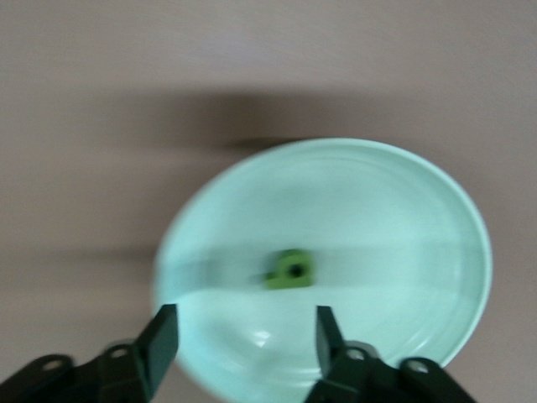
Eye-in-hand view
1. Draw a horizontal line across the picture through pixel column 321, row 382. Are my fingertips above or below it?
above
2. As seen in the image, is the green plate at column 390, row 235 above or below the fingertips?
above
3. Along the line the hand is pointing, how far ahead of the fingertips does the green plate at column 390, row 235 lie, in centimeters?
4.5 cm
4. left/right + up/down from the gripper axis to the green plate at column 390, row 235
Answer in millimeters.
87 mm right / 34 mm up
